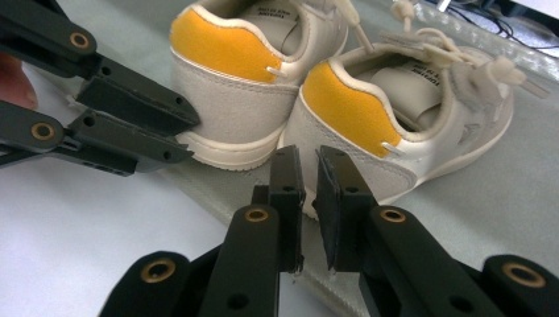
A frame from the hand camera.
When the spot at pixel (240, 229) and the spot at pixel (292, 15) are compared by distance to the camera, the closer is the spot at pixel (240, 229).
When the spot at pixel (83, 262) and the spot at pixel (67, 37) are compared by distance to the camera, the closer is the spot at pixel (67, 37).
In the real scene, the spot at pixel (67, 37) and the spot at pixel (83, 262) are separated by 87 millimeters, point to point.
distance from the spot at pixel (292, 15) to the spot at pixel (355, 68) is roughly 39 millimeters
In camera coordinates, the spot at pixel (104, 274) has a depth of 117 millimeters.
